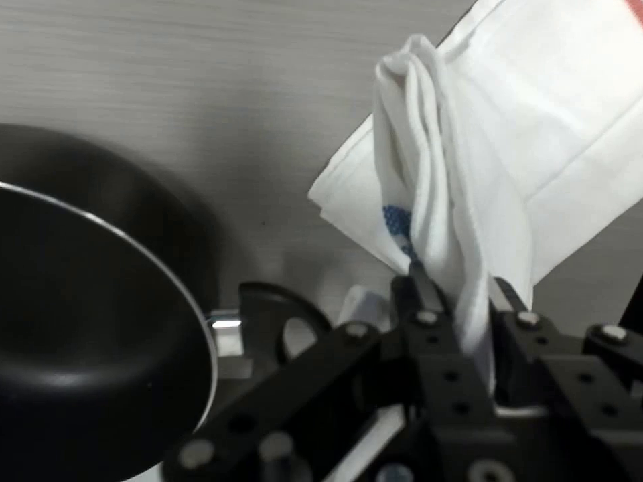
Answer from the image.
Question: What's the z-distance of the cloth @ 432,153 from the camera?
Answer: 0.159 meters

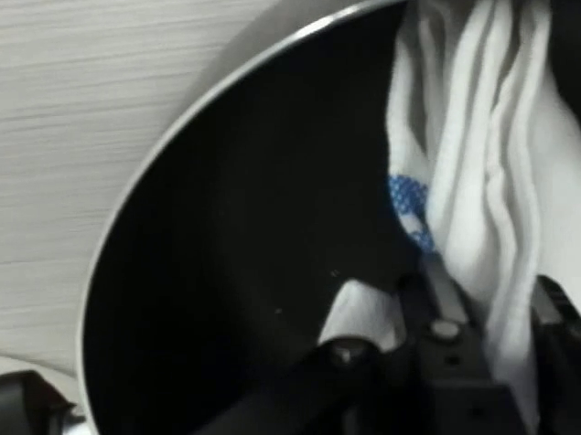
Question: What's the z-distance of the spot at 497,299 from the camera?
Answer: 0.150 meters

